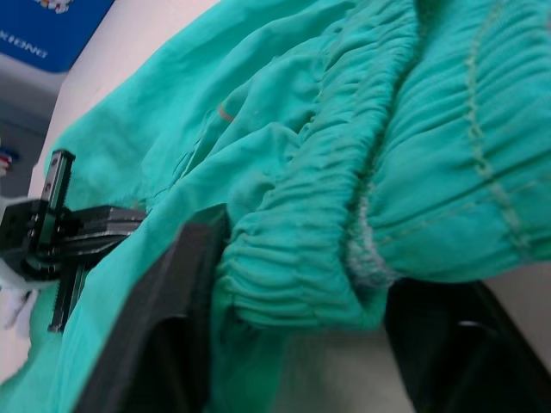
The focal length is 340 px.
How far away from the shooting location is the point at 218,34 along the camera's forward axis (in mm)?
204

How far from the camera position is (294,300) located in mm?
61

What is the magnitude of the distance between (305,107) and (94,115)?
0.706 ft

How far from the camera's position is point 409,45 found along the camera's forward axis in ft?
0.223

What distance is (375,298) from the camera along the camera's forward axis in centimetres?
6.2

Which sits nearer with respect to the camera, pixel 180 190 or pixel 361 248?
pixel 361 248

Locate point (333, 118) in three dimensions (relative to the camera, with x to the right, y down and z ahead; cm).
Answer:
(1.2, -1.8, 7.0)

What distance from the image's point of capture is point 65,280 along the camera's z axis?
196 mm

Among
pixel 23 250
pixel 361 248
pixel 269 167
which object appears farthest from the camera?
pixel 23 250

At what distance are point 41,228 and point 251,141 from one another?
15.0cm

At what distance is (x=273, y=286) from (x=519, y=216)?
0.045 meters

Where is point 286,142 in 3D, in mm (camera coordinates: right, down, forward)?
(3, -19, 105)

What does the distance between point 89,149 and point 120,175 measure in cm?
3.9

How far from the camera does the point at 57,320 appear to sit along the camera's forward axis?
21.2cm

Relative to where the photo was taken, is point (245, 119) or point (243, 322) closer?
point (243, 322)

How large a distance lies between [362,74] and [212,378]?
68 millimetres

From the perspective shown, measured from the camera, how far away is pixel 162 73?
0.233 meters

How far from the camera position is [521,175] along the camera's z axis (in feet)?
0.190

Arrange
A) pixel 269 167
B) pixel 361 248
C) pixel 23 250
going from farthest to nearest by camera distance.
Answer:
pixel 23 250
pixel 269 167
pixel 361 248

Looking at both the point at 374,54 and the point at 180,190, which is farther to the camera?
the point at 180,190

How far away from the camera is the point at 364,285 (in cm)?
6.1

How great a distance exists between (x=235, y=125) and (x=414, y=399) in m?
0.099

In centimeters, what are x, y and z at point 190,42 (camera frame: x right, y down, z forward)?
(-5.5, -10.5, 21.6)
